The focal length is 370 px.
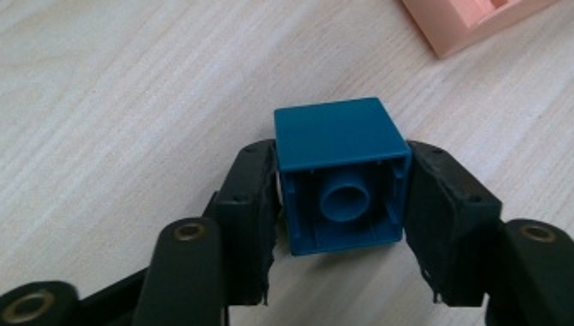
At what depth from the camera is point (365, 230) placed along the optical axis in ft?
0.300

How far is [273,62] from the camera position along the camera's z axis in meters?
0.126

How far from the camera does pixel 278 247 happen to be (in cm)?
11.4

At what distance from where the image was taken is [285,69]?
0.410 feet

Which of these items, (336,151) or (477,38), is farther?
(477,38)

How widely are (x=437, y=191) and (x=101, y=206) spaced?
99 millimetres

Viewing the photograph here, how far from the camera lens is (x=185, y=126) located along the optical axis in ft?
0.402

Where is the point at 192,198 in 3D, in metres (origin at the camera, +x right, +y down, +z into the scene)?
(-0.029, 0.011, 0.118)

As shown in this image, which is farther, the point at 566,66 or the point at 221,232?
the point at 566,66

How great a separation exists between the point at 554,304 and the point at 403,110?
0.263 ft

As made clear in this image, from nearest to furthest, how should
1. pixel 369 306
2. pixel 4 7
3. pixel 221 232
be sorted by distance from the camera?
pixel 221 232 → pixel 369 306 → pixel 4 7

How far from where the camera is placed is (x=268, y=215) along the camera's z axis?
0.275 ft

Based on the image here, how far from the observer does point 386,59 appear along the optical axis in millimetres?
124

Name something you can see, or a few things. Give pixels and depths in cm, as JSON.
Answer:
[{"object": "blue block", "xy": [334, 131], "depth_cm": 8.9}]

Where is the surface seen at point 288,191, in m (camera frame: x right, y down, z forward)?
(0.000, 0.006, 0.083)

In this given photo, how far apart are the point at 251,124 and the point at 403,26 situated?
0.063 metres

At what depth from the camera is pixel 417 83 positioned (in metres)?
0.122

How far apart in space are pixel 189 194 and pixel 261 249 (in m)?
0.050
